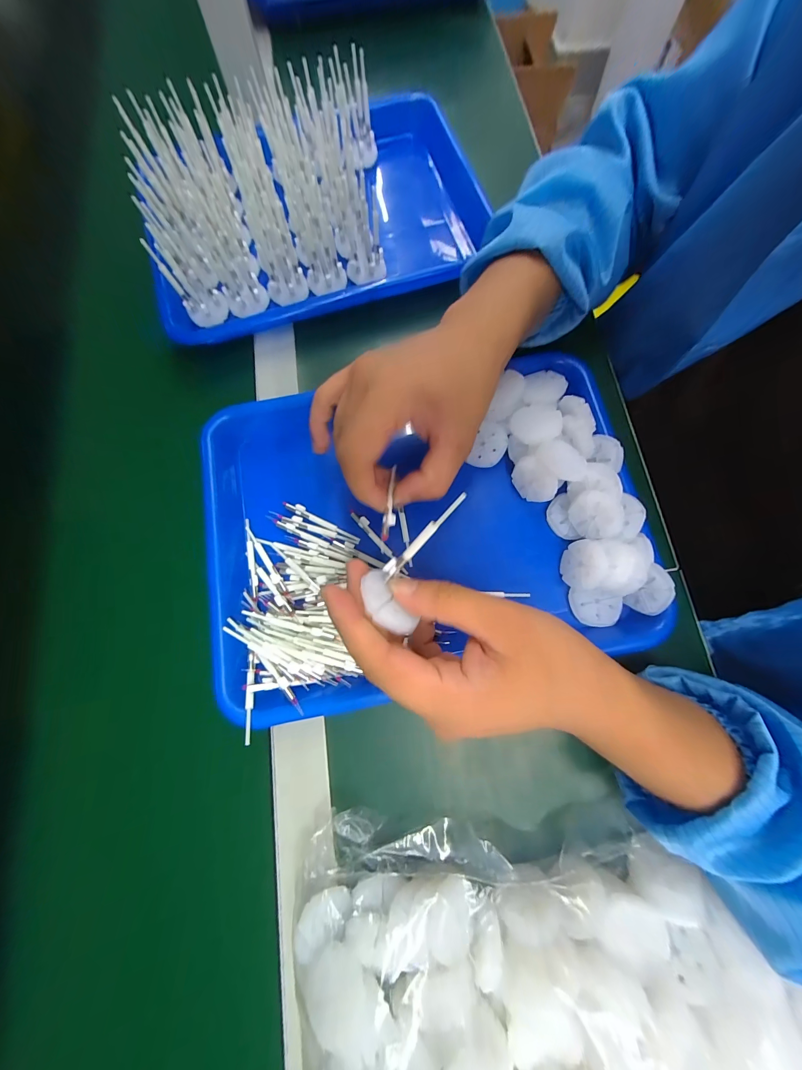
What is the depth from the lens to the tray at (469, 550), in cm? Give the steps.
Edge pixels: (212, 688), (675, 604)
Physical span parallel to the image plane ≈ 37.0 cm
Span in pixels = √((675 − 212)² + (688 − 604)²) = 471 px
Focal length ≈ 340 px
Distance from the camera = focal length × physical span / span in pixels = 340 × 37.0 / 471 = 26.7 cm
